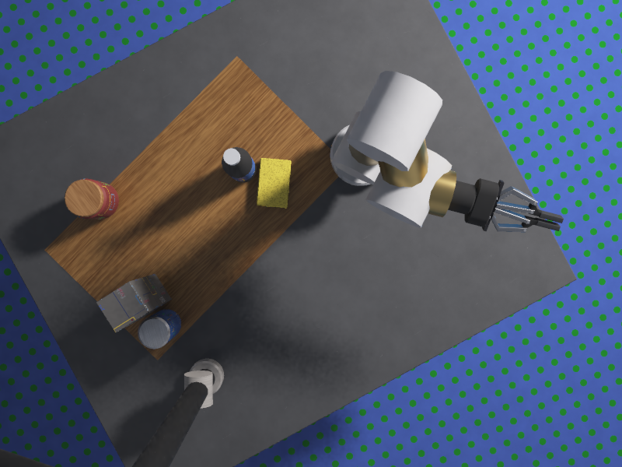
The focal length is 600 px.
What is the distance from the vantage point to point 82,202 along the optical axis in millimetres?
1216

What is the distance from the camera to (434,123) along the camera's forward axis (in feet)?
4.407

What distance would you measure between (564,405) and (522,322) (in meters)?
0.332

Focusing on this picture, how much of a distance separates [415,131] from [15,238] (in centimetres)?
94.4

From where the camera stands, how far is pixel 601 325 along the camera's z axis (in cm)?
213.4

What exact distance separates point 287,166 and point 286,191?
5.5 cm

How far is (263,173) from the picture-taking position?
4.289ft

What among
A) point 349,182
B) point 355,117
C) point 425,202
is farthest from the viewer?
point 349,182

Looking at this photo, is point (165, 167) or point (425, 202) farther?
point (165, 167)

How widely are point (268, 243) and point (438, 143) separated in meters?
0.442

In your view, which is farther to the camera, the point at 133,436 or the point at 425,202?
the point at 133,436

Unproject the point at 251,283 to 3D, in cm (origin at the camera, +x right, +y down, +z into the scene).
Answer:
(-13.3, 11.2, 133.7)

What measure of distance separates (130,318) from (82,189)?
0.964 feet

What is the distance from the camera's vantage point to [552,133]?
6.975 feet

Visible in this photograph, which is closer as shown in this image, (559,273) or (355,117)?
(355,117)

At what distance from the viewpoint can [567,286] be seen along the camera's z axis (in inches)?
83.87

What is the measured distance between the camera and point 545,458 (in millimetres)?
2132

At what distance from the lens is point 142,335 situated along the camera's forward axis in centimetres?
121.0

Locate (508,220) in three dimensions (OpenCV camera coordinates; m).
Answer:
(0.445, -0.029, 1.348)

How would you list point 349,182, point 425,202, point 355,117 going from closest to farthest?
point 425,202 < point 355,117 < point 349,182

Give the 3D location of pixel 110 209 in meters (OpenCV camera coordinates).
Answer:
(-0.431, -0.051, 1.284)

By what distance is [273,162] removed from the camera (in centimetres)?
130.8

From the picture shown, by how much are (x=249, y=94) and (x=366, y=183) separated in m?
0.329
